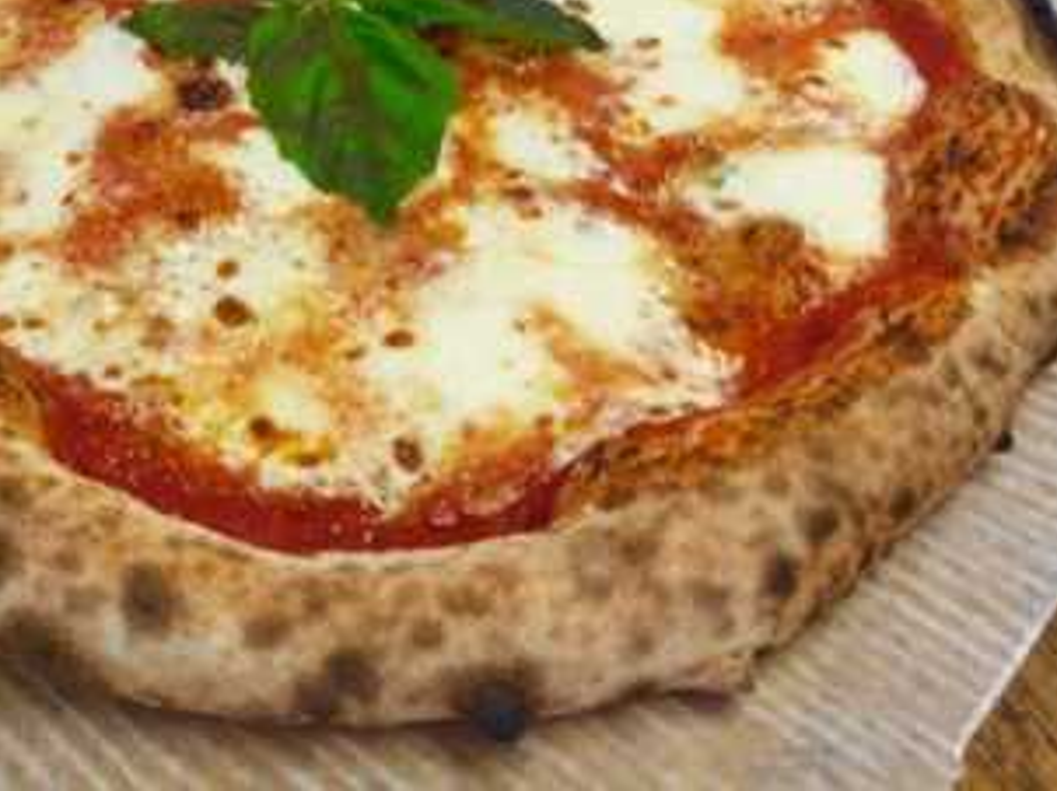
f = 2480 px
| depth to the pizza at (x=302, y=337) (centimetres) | 48.8 |
